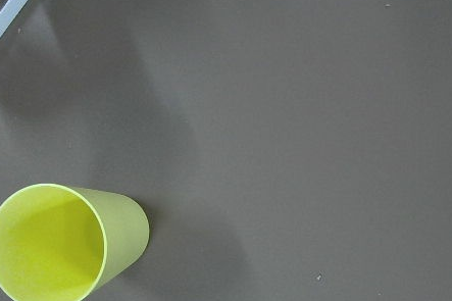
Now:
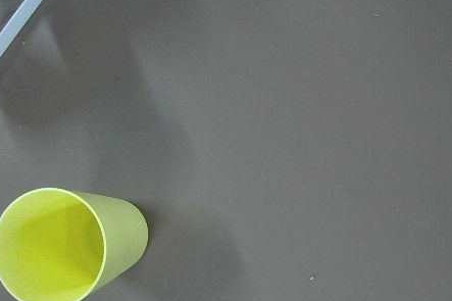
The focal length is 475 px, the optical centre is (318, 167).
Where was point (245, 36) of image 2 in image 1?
[251, 25]
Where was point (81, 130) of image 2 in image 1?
[79, 122]
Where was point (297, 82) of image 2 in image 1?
[305, 74]
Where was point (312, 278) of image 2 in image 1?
[319, 277]
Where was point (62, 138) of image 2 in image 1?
[60, 130]
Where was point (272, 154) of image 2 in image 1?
[279, 149]
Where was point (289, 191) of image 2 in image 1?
[296, 187]
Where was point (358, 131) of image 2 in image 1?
[368, 125]
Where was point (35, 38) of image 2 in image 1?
[31, 25]
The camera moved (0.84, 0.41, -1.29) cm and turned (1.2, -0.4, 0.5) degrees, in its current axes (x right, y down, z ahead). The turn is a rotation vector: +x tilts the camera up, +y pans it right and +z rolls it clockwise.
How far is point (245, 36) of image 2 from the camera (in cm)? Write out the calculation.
Same point in image 1: (251, 25)
Lens distortion: small
Corrected for the turn = (251, 25) rotated by (-1.2, 0.4, -0.5) degrees = (254, 36)
Disparity in x = 254 - 245 = 9 px, too small to triangulate
Depth by eye: about 37.3 cm
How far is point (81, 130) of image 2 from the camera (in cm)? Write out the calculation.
Same point in image 1: (79, 122)
Lens distortion: small
Corrected for the turn = (79, 122) rotated by (-1.2, 0.4, -0.5) degrees = (83, 134)
Disparity in y = 134 - 130 = 4 px, too small to triangulate
Depth by eye: about 38.1 cm
